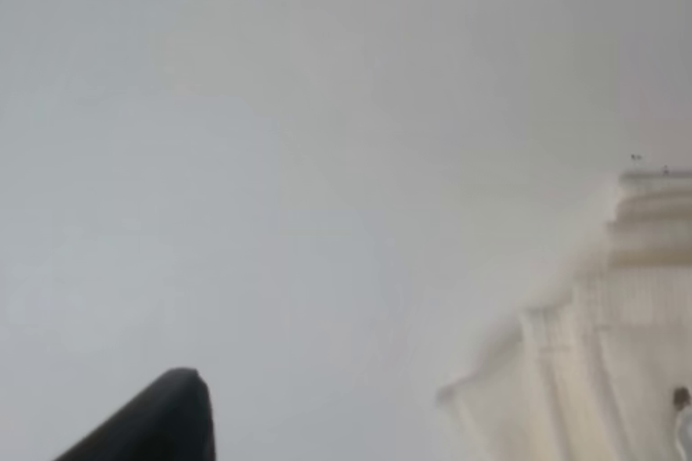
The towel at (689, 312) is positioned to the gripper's right.
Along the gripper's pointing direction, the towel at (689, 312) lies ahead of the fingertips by 9 cm.
